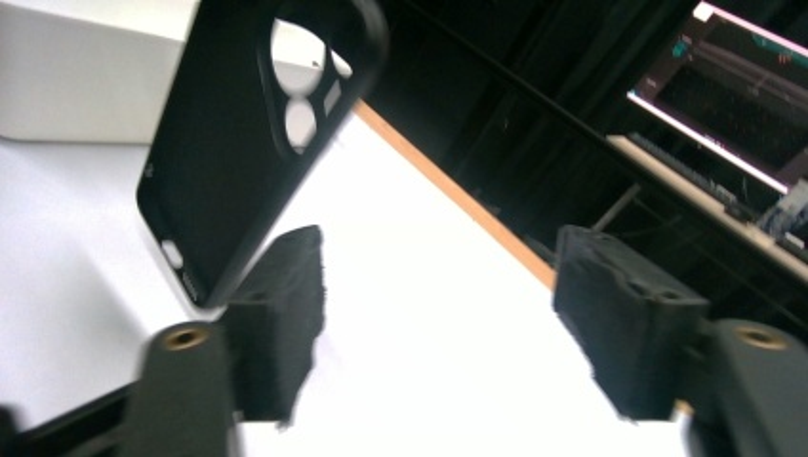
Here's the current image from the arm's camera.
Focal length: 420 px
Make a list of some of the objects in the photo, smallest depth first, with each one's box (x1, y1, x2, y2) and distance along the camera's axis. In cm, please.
1. black keyboard: [627, 133, 739, 206], 131.3 cm
2. computer monitor: [627, 2, 808, 194], 131.9 cm

